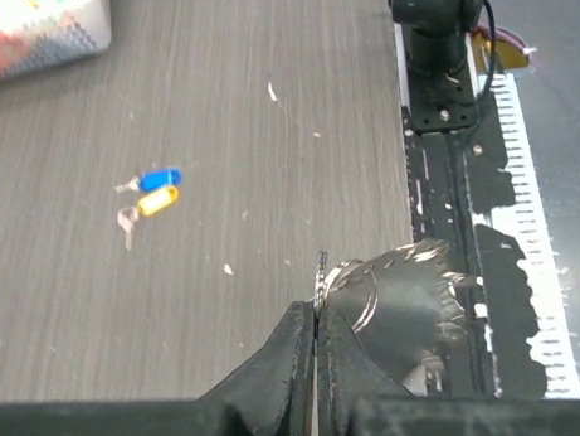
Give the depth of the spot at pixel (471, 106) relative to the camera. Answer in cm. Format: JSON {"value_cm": 59.1}
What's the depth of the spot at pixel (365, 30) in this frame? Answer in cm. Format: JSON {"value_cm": 69.0}
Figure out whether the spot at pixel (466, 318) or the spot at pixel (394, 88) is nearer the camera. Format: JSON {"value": "spot at pixel (466, 318)"}
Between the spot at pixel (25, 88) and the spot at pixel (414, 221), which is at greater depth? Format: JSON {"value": "spot at pixel (25, 88)"}
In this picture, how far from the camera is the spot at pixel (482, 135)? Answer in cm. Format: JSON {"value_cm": 57.8}
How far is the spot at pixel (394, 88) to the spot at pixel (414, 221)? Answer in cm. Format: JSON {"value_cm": 17.6}
